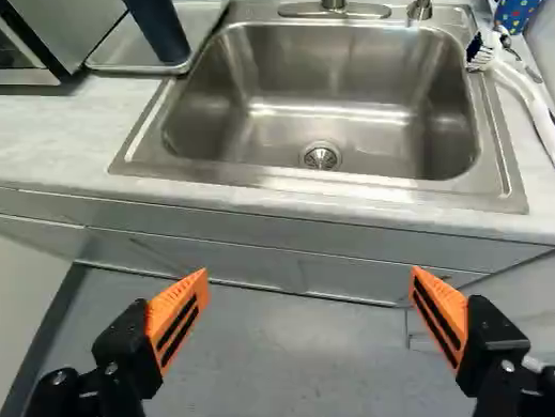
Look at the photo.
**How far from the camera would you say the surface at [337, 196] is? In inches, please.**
Roughly 14.3 inches from the viewpoint.

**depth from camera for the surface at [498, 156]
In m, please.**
Estimated at 0.352 metres.

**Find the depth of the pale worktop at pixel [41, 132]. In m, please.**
Roughly 0.522 metres.

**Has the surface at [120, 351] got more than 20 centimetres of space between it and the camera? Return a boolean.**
false

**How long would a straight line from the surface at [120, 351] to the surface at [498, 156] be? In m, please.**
The distance is about 0.487 metres.

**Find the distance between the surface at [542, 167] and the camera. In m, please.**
Roughly 0.331 metres from the viewpoint.

